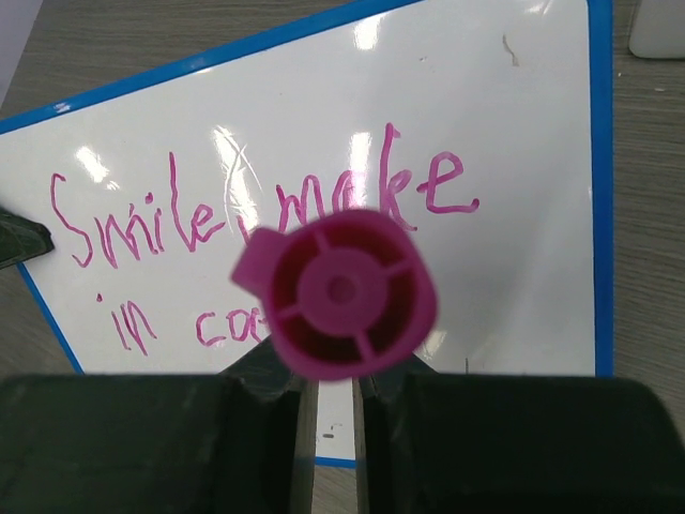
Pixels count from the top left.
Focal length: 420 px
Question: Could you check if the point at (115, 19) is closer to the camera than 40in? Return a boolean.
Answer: True

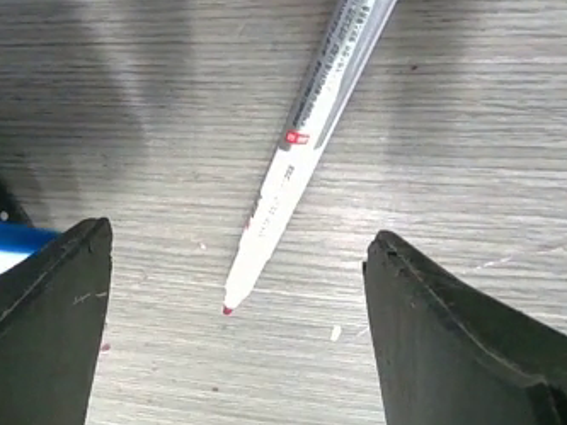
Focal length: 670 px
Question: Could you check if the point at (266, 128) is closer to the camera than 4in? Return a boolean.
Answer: False

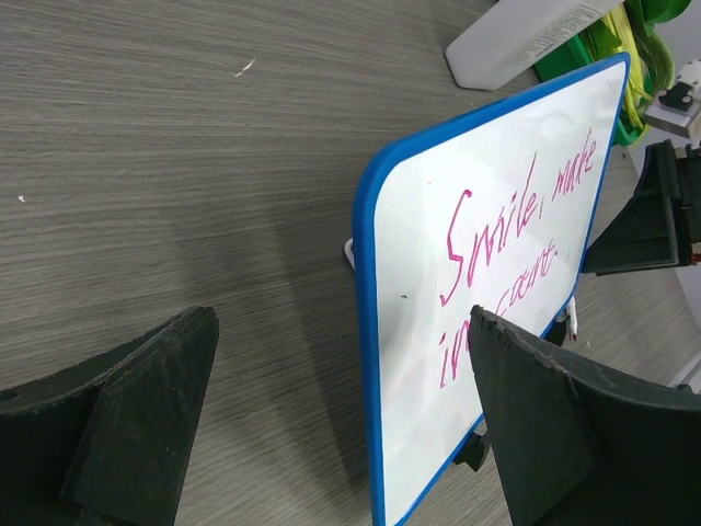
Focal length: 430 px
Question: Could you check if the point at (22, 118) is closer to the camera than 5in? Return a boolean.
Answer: False

